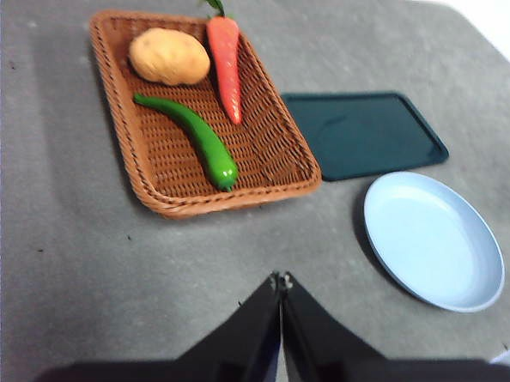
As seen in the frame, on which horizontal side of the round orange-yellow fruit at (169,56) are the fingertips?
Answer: Right
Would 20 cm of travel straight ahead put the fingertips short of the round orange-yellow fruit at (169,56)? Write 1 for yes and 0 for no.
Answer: 1
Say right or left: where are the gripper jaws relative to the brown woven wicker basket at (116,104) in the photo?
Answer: Right
